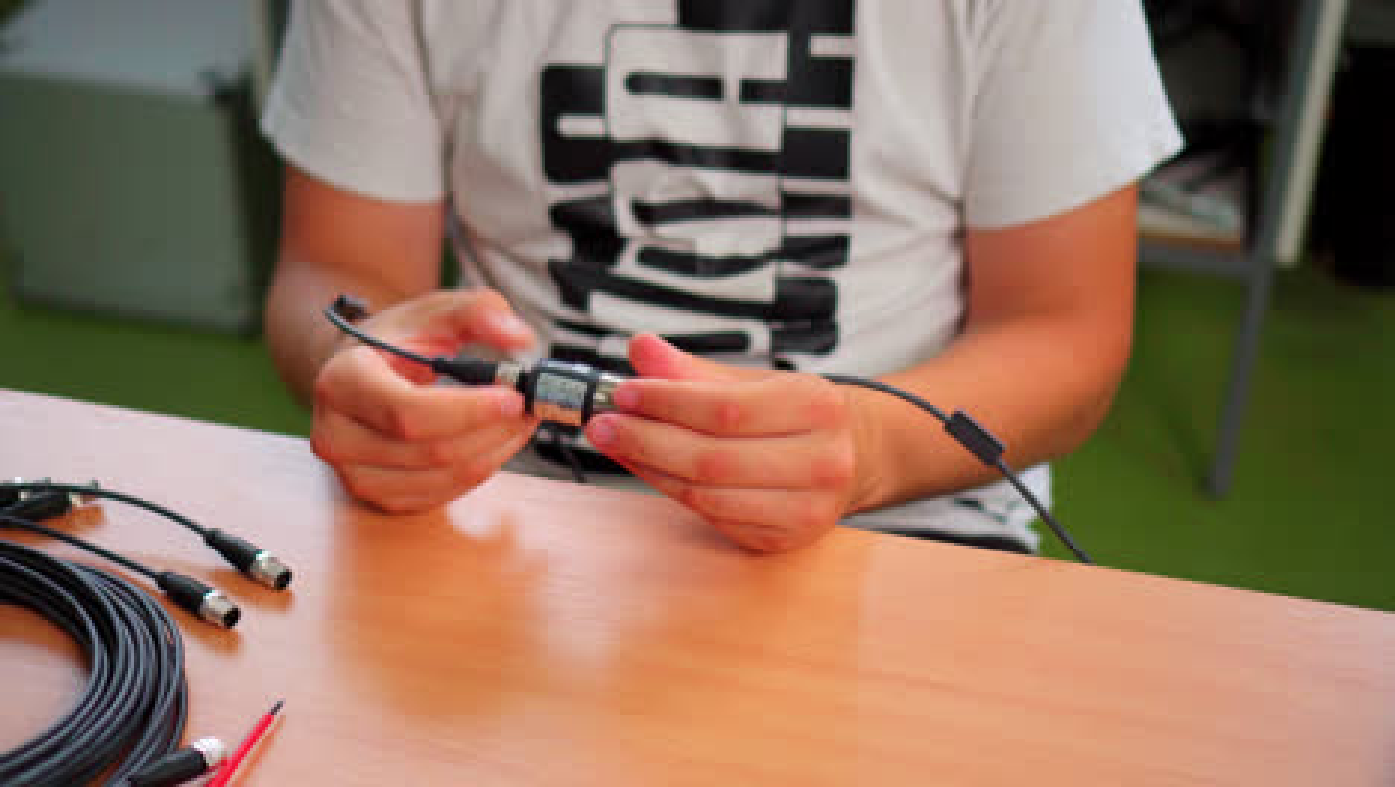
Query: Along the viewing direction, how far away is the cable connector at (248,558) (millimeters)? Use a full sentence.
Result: The camera sees the cable connector at (248,558) at a depth of 1061 mm.
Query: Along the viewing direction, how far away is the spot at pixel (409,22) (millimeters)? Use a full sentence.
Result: The camera sees the spot at pixel (409,22) at a depth of 1364 mm.
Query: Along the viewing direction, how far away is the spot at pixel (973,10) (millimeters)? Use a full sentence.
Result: The camera sees the spot at pixel (973,10) at a depth of 1294 mm.
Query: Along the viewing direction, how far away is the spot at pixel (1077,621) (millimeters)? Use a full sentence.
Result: The camera sees the spot at pixel (1077,621) at a depth of 1047 mm.
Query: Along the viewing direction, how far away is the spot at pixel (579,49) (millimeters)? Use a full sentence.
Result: The camera sees the spot at pixel (579,49) at a depth of 1334 mm.
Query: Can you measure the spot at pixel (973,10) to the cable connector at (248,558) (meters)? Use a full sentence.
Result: Taking depth into account, the spot at pixel (973,10) and the cable connector at (248,558) are 0.550 m apart.
